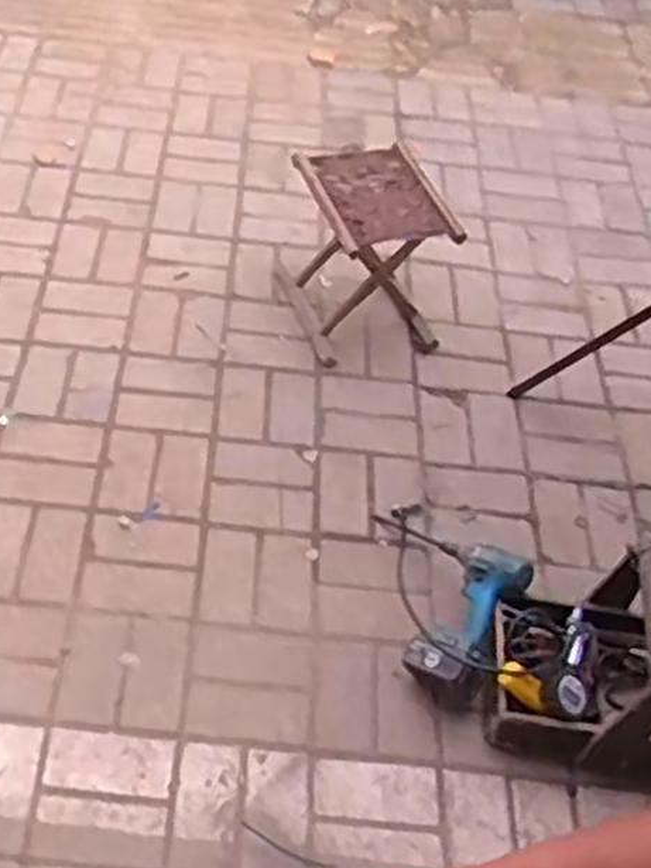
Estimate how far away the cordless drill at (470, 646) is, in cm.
153.8
